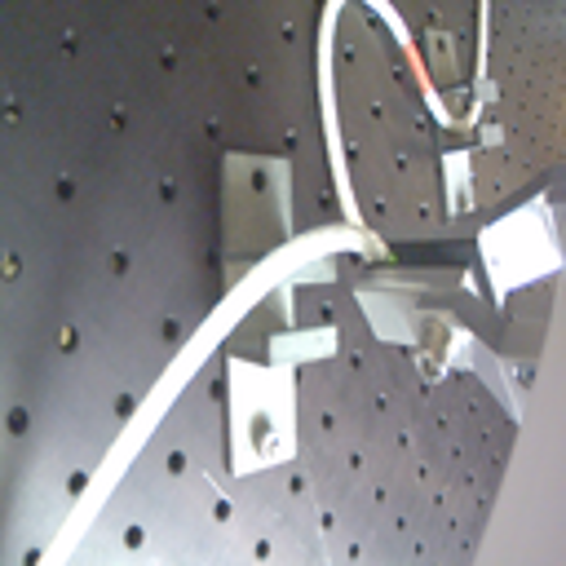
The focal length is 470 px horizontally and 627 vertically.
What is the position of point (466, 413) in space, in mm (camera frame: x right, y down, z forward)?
(109, 55, 257)

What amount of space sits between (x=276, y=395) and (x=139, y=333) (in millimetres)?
54

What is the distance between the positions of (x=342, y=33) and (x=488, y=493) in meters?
0.23

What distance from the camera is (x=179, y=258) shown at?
151 mm

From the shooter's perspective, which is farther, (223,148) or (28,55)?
(223,148)

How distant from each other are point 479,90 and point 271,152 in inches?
4.68

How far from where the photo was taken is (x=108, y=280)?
0.14m

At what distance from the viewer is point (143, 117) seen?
14.3 centimetres

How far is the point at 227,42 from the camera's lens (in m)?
0.16

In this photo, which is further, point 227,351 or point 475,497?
point 475,497

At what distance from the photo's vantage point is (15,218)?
0.393 feet

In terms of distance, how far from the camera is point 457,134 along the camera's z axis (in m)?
0.23

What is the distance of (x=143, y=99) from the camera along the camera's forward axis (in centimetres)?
14.3

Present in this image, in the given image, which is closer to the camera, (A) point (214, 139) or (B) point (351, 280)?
(A) point (214, 139)

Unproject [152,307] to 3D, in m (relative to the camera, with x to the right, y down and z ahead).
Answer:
(-0.041, 0.005, 0.146)

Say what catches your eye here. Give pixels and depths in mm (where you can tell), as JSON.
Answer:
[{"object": "fixture", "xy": [258, 210], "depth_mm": 164}, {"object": "cable", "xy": [201, 333]}]

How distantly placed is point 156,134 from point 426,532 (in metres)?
0.20

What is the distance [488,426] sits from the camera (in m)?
0.27
